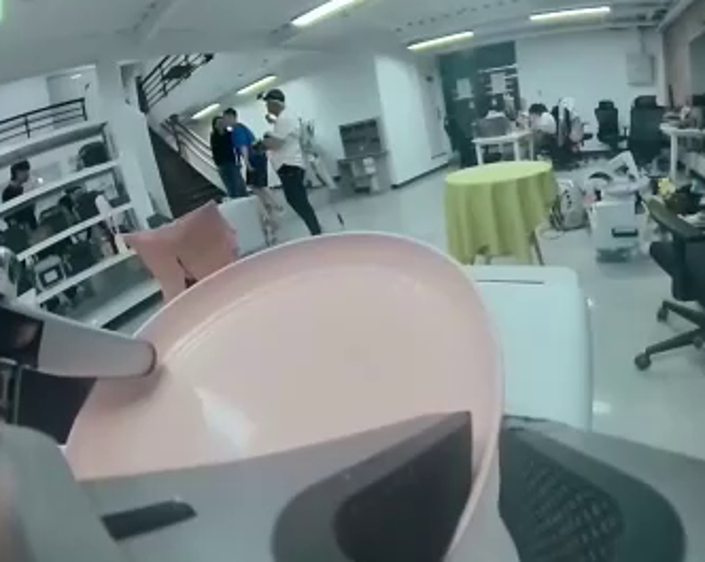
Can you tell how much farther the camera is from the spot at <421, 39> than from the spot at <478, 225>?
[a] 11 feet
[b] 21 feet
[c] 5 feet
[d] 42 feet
a
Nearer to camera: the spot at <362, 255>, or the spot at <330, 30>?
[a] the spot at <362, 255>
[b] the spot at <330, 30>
a
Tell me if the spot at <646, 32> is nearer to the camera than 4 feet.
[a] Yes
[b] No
b
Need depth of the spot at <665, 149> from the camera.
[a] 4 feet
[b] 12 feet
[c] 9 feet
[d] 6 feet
c
